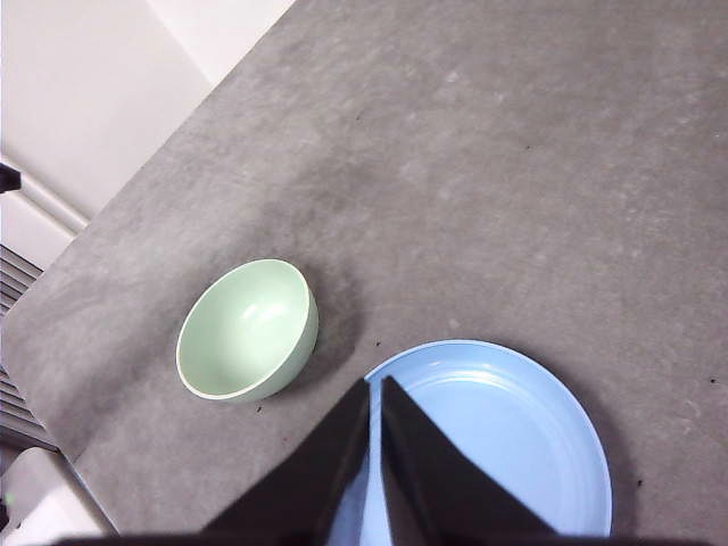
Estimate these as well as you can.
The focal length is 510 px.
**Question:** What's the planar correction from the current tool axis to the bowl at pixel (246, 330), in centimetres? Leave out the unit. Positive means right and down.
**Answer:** (-12.6, 16.6)

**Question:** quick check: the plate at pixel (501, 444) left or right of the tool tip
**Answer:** right

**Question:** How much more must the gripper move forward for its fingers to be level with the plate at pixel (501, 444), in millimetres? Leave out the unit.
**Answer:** 183

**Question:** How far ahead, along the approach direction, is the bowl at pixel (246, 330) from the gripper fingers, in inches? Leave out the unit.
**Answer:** 13.7

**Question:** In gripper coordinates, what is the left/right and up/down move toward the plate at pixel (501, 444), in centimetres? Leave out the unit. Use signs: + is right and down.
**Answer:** (8.7, 16.7)

